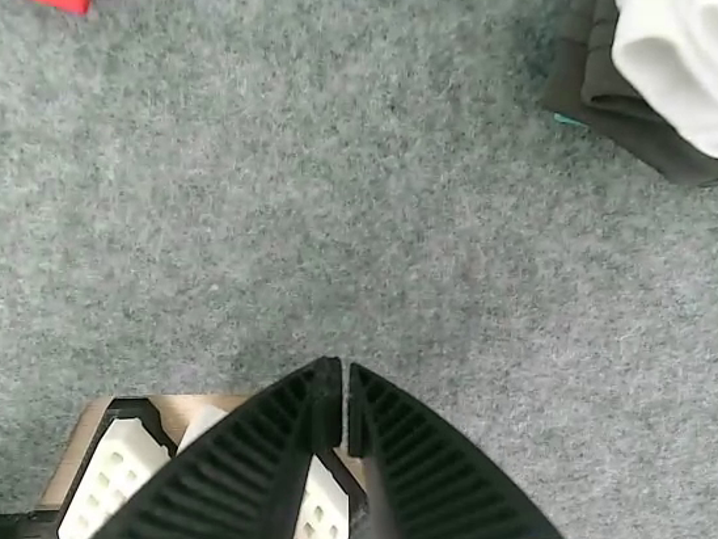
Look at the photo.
Camera distance of point x=651, y=534 in inches? -> 9.9 inches.
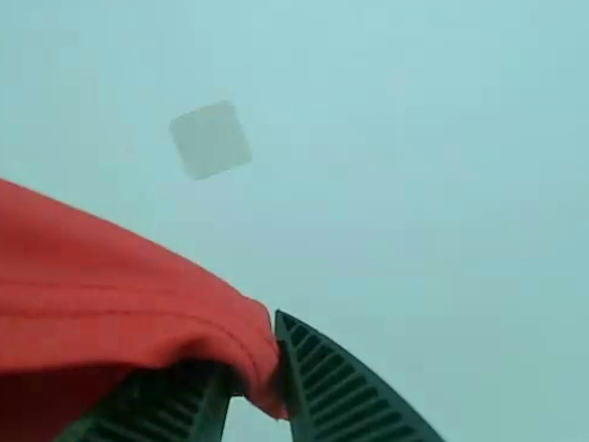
Camera distance of point x=318, y=159 in inches? -> 18.7 inches.
